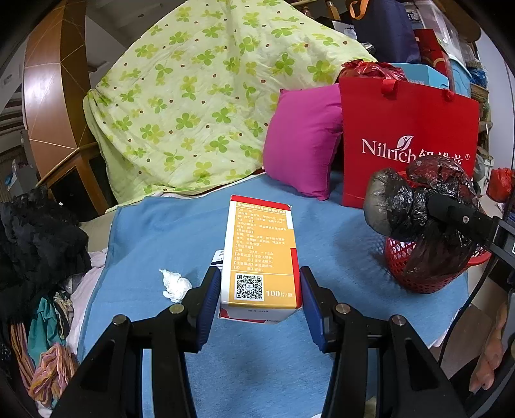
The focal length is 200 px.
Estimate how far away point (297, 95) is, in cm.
57.0
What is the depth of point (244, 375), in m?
0.208
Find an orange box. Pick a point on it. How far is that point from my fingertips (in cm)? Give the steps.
Where the fingertips would meet: at (256, 271), depth ~ 13.1 cm
Orange box: at (261, 257), depth ~ 11.5 cm
Ahead = object depth - fingertip depth = 11.5 - 13.1 = -1.6 cm
Right of the fingertips ~ 0.3 cm
Down from the fingertips ~ -1.3 cm
Total distance = sqrt(ahead**2 + right**2 + down**2) = sqrt((-1.6)**2 + 0.3**2 + (-1.3)**2) = 2.1 cm
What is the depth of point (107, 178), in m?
0.916
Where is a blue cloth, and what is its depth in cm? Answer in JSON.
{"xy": [167, 231], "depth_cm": 60.3}
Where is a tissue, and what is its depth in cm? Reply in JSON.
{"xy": [174, 285], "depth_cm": 35.6}
